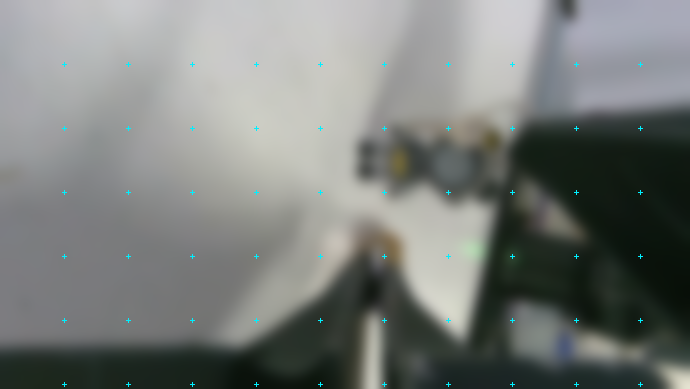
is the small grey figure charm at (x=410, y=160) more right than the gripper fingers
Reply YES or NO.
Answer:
YES
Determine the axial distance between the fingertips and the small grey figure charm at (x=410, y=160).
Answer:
1.9 inches
